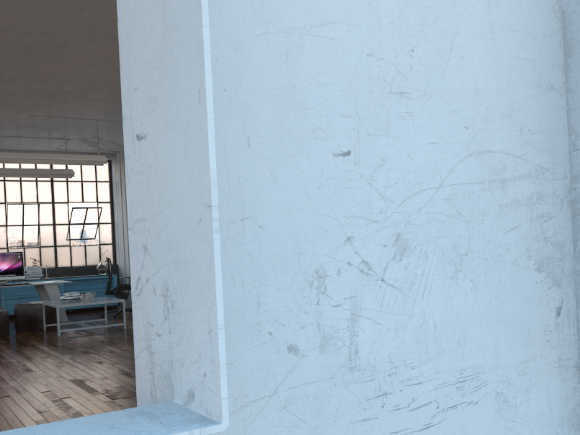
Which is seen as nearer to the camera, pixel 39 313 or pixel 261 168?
pixel 261 168

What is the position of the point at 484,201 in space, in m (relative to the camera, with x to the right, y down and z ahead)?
(0.51, -0.04, 1.70)

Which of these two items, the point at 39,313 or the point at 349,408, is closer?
the point at 349,408

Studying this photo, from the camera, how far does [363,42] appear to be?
4.96 ft

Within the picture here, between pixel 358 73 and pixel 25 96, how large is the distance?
7.93 m

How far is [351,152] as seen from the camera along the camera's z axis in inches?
58.0

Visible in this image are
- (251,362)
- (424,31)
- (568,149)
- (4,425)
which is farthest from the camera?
(4,425)

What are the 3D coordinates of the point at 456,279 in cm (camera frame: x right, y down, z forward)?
(42, 16, 163)

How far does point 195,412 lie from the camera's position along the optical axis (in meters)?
0.94

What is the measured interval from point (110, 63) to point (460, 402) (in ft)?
21.2

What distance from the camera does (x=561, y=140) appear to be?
1.90 m

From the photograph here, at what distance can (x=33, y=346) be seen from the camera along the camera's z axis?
315 inches

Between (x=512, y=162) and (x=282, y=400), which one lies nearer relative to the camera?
(x=282, y=400)

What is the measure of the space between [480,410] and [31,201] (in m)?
12.6

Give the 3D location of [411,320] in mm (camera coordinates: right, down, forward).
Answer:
(292, 248, 1540)

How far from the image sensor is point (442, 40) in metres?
1.65

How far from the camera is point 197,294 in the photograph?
0.93 m

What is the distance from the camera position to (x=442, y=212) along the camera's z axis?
162 centimetres

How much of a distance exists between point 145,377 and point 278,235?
410mm

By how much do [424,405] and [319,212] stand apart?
21.9 inches

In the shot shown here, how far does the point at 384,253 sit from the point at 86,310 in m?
12.5

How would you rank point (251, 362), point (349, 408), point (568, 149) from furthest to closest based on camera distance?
point (568, 149) > point (349, 408) > point (251, 362)

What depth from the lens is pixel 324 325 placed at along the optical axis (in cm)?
140
